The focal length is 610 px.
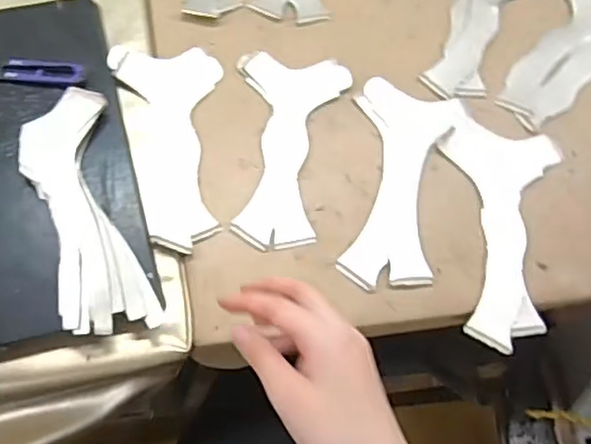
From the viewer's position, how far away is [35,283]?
43.8 centimetres

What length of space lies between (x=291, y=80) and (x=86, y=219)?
9.05 inches

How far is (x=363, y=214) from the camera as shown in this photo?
525 mm

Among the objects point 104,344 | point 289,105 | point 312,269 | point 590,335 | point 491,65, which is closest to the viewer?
point 104,344

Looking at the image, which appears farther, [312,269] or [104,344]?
[312,269]

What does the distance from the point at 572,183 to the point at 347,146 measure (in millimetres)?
193

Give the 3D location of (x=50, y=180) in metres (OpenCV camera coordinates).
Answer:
(-0.191, -0.033, 0.447)

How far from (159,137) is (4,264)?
170 millimetres

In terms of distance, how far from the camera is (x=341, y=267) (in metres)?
0.504

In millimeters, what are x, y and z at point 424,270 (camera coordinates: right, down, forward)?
(98, 38, 514)

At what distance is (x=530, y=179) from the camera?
0.567m

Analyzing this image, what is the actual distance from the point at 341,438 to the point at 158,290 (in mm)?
186

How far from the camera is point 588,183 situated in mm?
577

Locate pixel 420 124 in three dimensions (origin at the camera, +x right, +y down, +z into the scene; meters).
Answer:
(0.106, -0.086, 0.566)

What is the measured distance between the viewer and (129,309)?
436mm

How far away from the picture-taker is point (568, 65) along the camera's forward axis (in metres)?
0.622

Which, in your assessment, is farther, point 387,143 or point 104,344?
point 387,143

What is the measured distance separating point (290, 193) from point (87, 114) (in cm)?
18.1

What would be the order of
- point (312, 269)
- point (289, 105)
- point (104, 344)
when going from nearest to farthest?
point (104, 344)
point (312, 269)
point (289, 105)

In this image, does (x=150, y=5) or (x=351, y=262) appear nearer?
(x=351, y=262)

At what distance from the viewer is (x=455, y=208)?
544mm

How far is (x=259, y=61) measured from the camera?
55.9cm

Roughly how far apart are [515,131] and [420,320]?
20.1 cm
